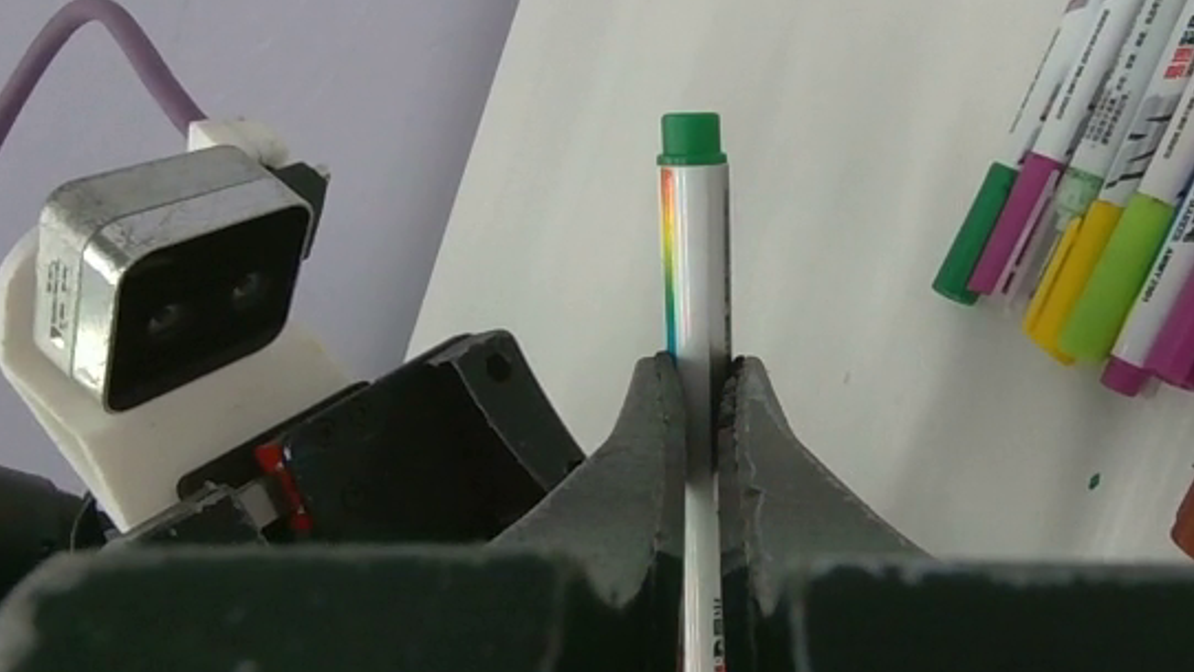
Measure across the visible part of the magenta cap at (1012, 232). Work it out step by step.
True span ≈ 4.0 cm
Endpoints: (985, 294), (1045, 159)
Span in the image = √((1045 − 985)² + (294 − 159)²) = 148 px
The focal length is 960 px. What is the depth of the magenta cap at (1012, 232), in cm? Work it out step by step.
Depth = focal length × true span / span in the image = 960 × 4.0 / 148 = 25.9 cm
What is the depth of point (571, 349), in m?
0.496
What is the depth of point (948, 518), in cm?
26.5
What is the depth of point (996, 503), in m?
0.254
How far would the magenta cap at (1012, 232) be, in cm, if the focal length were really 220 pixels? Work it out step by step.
Depth = focal length × true span / span in the image = 220 × 4.0 / 148 = 5.9 cm
